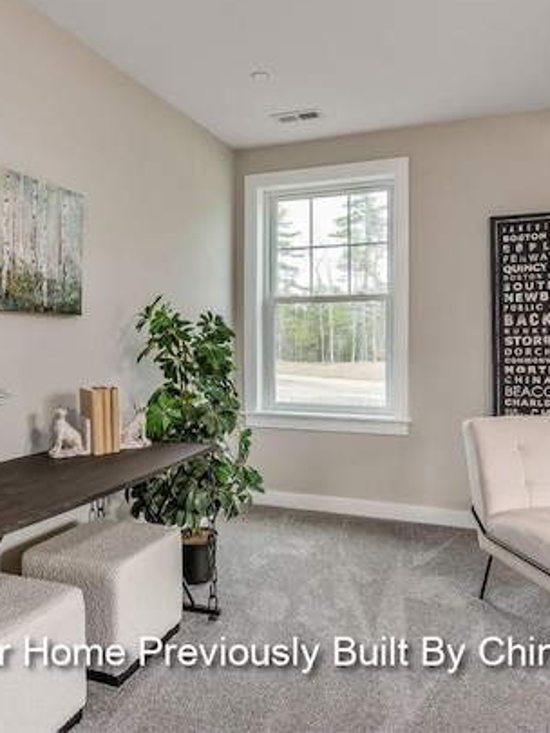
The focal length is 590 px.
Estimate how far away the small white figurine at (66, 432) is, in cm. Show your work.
Edge pixels: (63, 408), (63, 458)
Actual span ~ 20.1 cm
Apparent span = 458 - 408 = 50 px
Distance = focal length * actual span / apparent span = 590 * 20.1 / 50 = 237.2 cm
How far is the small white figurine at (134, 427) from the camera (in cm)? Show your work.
Edge pixels: (138, 405), (138, 448)
Actual span ~ 19.2 cm
Apparent span = 448 - 405 = 43 px
Distance = focal length * actual span / apparent span = 590 * 19.2 / 43 = 263.4 cm
